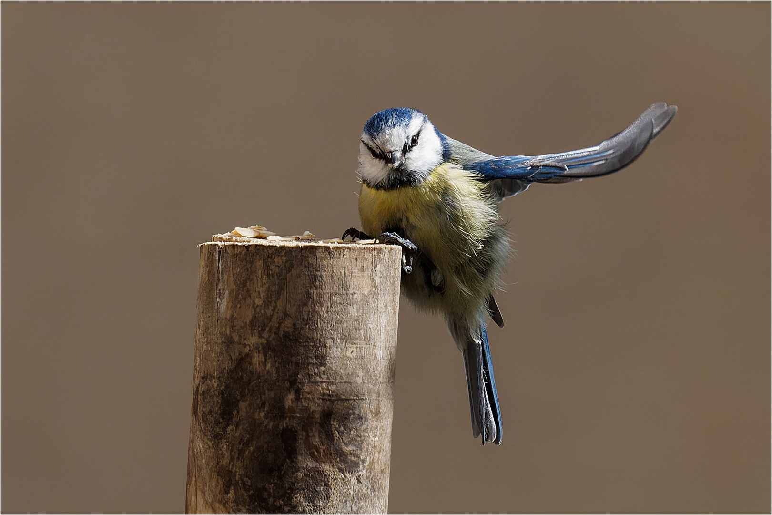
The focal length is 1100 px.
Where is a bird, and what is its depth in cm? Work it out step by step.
Location: (465, 222)
Endpoints: (472, 431), (492, 155)
Size in pixels = √((492 - 472)² + (431 - 155)²) = 277 px
Physical size ≈ 10.3 cm
Depth = focal length × physical size / size in pixels = 1100 × 10.3 / 277 = 40.9 cm
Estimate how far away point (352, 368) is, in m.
0.35
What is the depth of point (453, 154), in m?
0.42
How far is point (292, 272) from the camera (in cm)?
34.2
